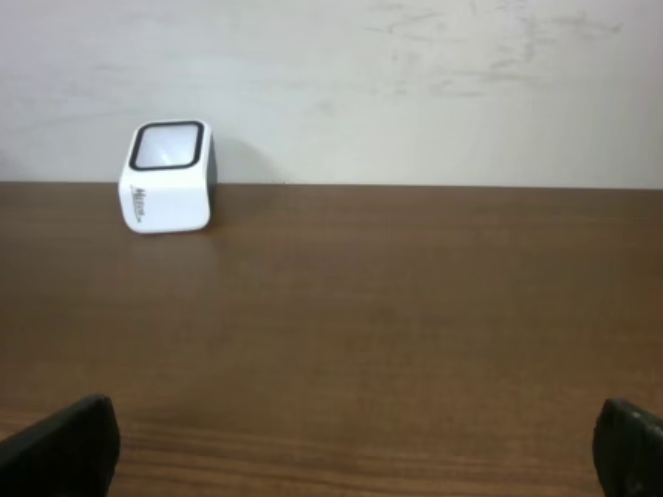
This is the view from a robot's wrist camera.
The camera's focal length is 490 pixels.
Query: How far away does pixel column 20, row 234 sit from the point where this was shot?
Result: That's 0.546 m.
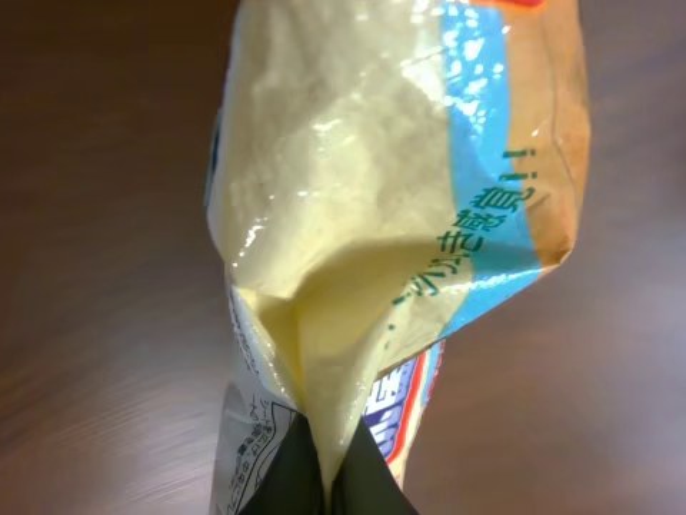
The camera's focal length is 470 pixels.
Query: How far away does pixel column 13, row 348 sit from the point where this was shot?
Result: That's 0.192 m.
